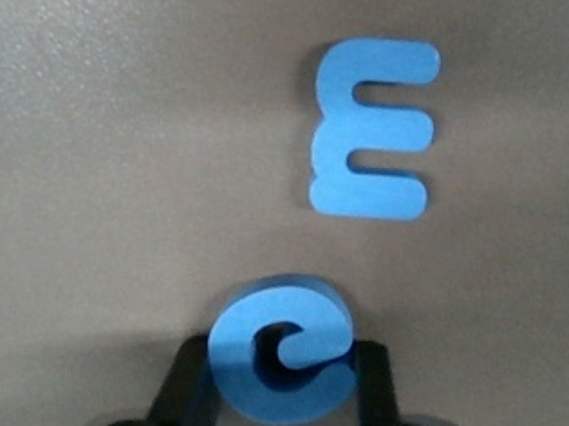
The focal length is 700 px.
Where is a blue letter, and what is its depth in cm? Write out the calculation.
Pixel: (351, 127)
Edge pixels: (320, 124), (432, 132)
Size in pixels = √((432 − 320)² + (132 − 124)²) = 112 px
Physical size ≈ 2.3 cm
Depth = focal length × physical size / size in pixels = 700 × 2.3 / 112 = 14.4 cm
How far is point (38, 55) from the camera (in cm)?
14.5
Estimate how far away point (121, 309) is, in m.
0.154
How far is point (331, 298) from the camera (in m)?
0.149
